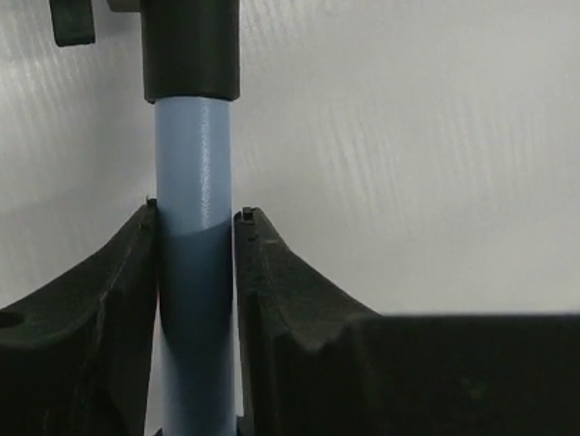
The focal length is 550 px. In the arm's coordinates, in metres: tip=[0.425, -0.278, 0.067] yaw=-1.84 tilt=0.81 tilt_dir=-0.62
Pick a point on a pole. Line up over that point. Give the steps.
Pole: at (194, 158)
Going straight down, the gripper lands at: (203, 219)
Gap right in the picture ≈ -0.007 m
Gap up in the picture ≈ 0.019 m
Picture right, in the arm's axes = (cos(yaw), sin(yaw)) = (cos(-1.84), sin(-1.84)) = (-0.266, -0.964)
Picture up, in the arm's axes = (-sin(yaw), cos(yaw)) = (0.964, -0.266)
Move = gap right · picture right + gap up · picture up = -0.007 · (-0.266, -0.964) + 0.019 · (0.964, -0.266) = (0.020, 0.002) m
New position = tip + move = (0.425, -0.278) + (0.020, 0.002) = (0.445, -0.276) m
Distance to move = √(0.020² + 0.002²) = 0.02010 m
Lined up already (within 0.02 m)? 0.02010 ≥ 0.02, so no
